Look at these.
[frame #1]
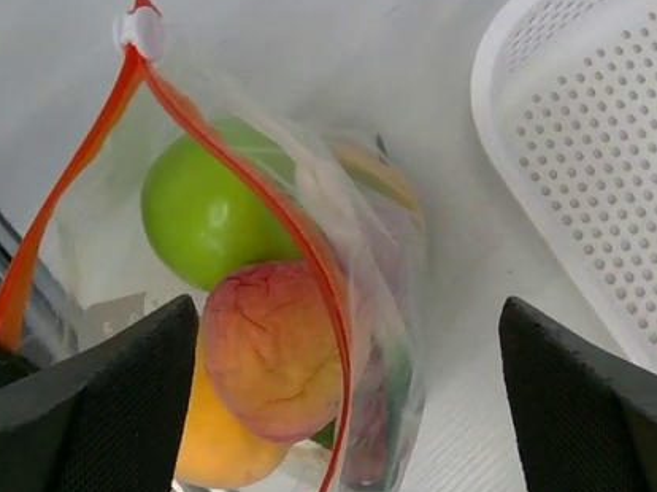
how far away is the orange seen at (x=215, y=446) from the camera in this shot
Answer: approximately 25.6 centimeters
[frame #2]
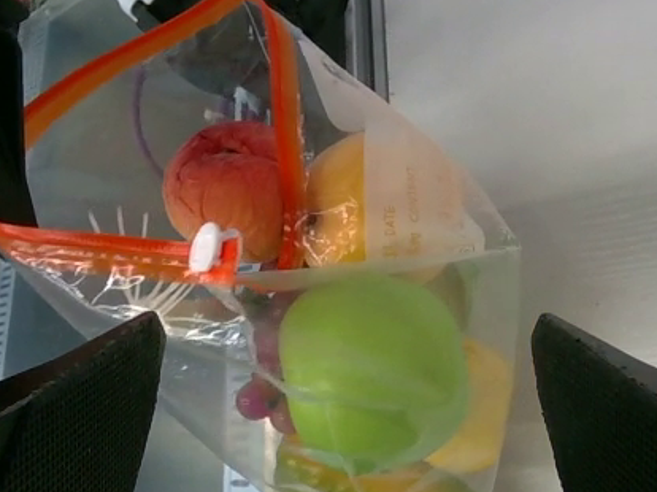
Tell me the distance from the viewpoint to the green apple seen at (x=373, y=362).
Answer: approximately 22.1 centimeters
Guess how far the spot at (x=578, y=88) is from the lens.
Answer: approximately 38.0 centimeters
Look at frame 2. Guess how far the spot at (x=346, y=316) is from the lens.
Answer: approximately 22.2 centimeters
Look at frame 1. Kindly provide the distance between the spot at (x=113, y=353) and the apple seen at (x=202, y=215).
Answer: approximately 13.8 centimeters
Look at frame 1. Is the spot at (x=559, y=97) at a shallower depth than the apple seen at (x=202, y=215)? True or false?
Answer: false
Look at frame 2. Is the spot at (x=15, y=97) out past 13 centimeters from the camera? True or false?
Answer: true
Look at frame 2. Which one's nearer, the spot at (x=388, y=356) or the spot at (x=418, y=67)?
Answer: the spot at (x=388, y=356)
